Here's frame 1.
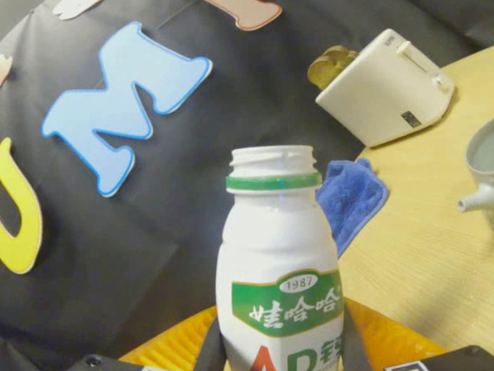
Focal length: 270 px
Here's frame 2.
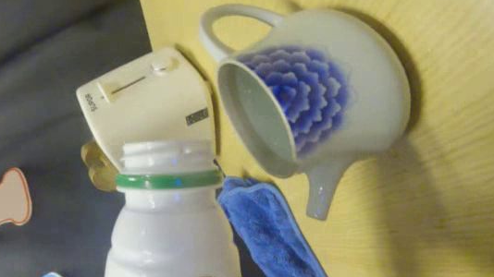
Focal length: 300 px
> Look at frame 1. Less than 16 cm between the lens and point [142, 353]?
Yes
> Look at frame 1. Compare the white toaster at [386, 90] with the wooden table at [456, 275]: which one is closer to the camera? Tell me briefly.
Going with the wooden table.
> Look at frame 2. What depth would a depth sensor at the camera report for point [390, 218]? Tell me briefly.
Its depth is about 19.2 cm.
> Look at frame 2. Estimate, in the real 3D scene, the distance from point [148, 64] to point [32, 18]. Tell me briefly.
roughly 34.3 cm
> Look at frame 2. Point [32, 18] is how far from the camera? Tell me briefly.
It's roughly 44.3 cm from the lens.
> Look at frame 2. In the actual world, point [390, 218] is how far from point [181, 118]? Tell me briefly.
25.8 cm
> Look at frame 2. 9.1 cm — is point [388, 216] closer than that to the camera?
No
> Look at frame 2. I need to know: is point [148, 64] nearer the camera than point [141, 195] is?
No
